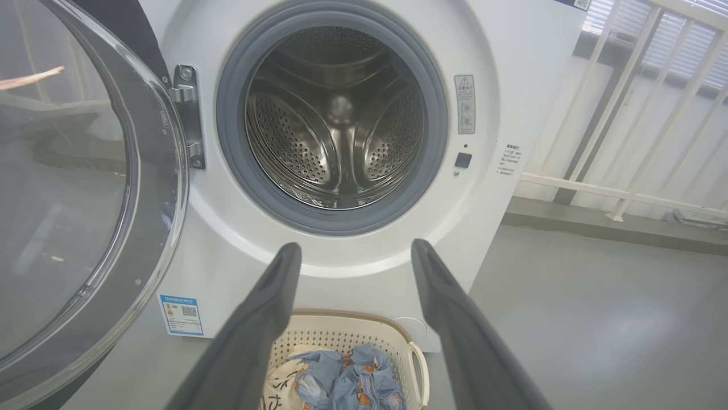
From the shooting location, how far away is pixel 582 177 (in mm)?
1435

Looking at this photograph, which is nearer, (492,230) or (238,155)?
(238,155)

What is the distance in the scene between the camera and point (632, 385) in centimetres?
66.8

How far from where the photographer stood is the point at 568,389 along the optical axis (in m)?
0.637

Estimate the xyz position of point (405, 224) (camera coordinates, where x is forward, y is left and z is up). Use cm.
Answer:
(49.0, -7.0, -0.8)

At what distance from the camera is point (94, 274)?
0.264 m

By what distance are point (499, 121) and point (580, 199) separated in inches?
58.23

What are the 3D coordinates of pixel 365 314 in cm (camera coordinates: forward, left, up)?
(56.3, 0.0, -18.9)

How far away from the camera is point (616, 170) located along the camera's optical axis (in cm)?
137.8

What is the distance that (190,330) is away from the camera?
0.564m

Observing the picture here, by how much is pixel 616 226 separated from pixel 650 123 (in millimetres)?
509

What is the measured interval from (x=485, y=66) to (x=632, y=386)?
2.804 ft

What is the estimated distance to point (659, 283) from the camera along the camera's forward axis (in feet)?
3.689

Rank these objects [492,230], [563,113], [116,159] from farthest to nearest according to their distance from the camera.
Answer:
1. [563,113]
2. [492,230]
3. [116,159]

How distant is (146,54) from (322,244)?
345mm

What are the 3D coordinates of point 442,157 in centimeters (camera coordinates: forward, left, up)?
(43.2, -11.8, 9.6)

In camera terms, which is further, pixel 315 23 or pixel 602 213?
pixel 602 213

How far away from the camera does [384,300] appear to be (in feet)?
1.802

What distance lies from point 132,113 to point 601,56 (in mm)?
1671

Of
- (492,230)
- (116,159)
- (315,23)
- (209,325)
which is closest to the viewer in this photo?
(116,159)

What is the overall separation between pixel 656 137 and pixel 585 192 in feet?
1.284

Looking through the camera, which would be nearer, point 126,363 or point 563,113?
point 126,363

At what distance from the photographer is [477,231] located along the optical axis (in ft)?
1.582
